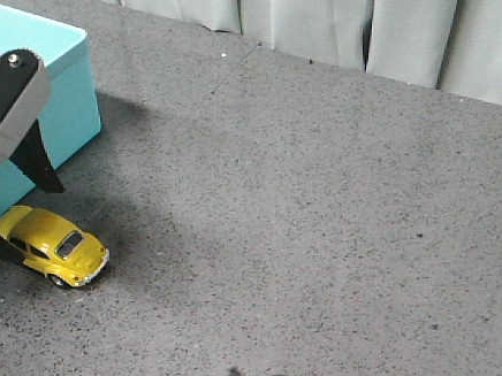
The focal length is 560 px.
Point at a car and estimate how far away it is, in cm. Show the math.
Pixel: (69, 255)
Edges: (3, 214), (97, 274)
Apparent size = √((97 − 3)² + (274 − 214)²) = 112 px
Actual size ≈ 9.5 cm
Depth = focal length × actual size / apparent size = 560 × 9.5 / 112 = 47.5 cm
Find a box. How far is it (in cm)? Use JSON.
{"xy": [69, 117], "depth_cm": 52.5}
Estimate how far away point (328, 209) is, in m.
0.502
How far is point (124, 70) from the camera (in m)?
0.654
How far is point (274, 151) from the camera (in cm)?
55.5
